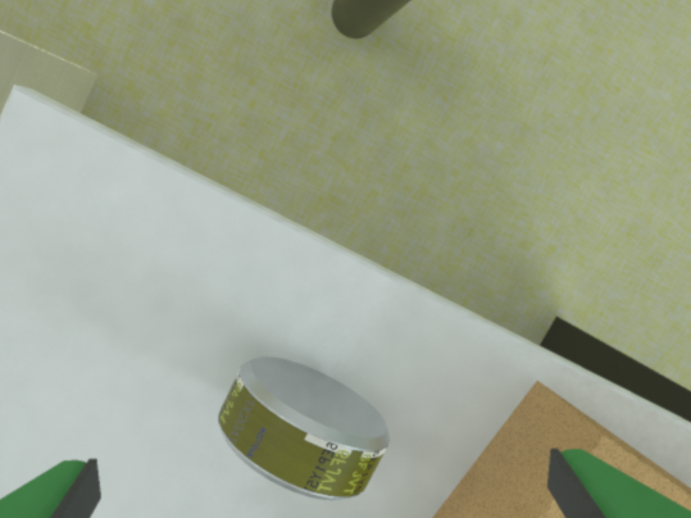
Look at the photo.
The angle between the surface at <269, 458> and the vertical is 64°.
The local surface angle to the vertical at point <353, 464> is 64°.
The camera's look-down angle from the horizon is 76°.
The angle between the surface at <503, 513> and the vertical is 0°.
